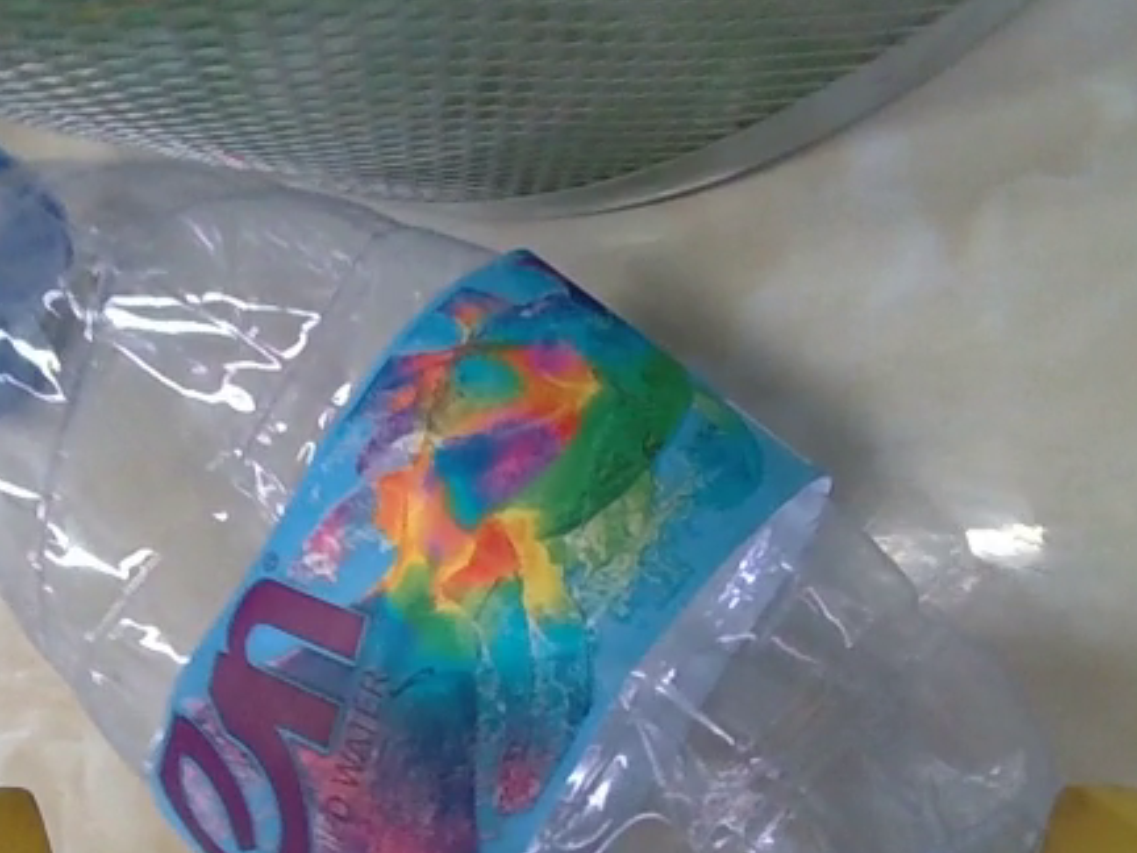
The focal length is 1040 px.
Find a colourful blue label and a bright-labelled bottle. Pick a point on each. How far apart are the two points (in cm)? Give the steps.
Colourful blue label: at (530, 485), depth ≈ 10.7 cm
Bright-labelled bottle: at (514, 670), depth ≈ 10.3 cm
Offset in the image plane ≈ 1.8 cm
Depth offset = 10.7 - 10.3 = 0.4 cm
Distance = √(offset in the image plane² + depth offset²) = √(1.8² + 0.4²) = 1.8 cm
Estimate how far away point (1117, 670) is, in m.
0.123
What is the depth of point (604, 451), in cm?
10.8
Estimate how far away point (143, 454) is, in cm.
12.7
